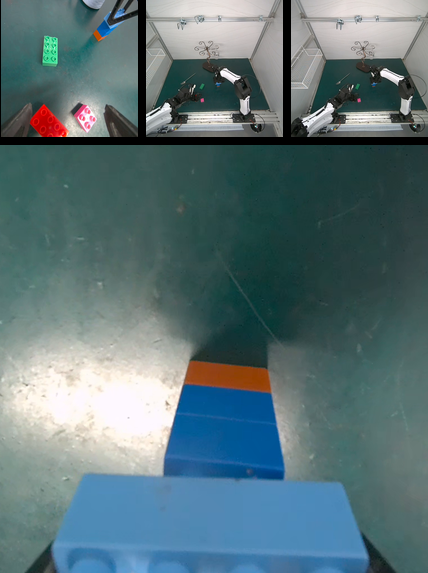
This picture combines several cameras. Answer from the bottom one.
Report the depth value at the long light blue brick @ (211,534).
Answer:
8.0 cm
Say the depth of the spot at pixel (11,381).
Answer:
16.1 cm
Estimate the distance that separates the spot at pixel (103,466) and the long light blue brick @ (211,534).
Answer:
10.7 cm
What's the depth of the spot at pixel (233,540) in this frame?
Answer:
7.9 cm
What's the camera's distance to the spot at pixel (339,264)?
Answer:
13.9 cm
